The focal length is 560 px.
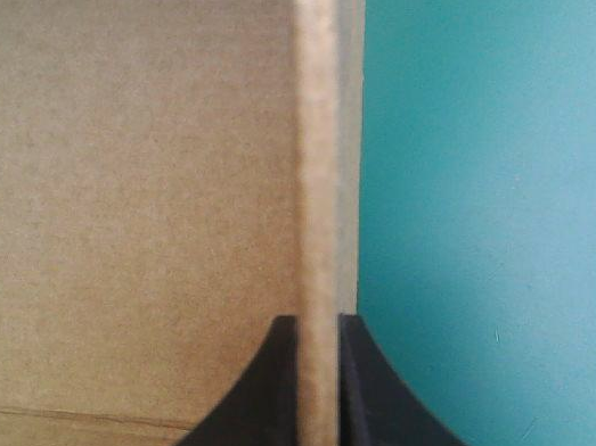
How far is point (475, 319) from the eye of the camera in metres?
0.37

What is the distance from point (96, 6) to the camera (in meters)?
0.16

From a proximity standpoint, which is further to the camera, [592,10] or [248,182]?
[592,10]

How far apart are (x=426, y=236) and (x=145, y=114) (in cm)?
27.4

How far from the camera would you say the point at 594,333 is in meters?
0.34

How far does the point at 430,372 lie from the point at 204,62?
0.921 ft

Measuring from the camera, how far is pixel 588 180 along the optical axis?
0.37 meters

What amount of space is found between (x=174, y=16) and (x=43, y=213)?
0.07m

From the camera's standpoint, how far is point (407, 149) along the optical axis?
42.0cm

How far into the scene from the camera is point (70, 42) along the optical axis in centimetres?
15.9

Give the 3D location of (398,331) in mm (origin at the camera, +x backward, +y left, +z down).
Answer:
(-385, -68, 74)

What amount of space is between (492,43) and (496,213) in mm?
135

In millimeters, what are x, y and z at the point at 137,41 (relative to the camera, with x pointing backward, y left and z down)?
(-157, 45, -50)

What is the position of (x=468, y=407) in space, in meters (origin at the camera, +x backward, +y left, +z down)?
(-0.357, -0.108, 0.116)

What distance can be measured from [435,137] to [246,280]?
0.934 feet

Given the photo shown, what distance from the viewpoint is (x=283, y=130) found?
15.8 cm

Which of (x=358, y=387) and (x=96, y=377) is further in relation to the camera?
(x=96, y=377)

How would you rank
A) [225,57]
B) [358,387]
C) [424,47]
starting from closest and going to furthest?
[358,387] → [225,57] → [424,47]

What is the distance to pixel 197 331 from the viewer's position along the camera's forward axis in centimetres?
17.4

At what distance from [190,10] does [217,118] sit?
3.0cm

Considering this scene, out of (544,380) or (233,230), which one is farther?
(544,380)

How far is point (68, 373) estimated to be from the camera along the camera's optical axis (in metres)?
0.18

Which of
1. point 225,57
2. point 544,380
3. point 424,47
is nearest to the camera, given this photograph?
point 225,57
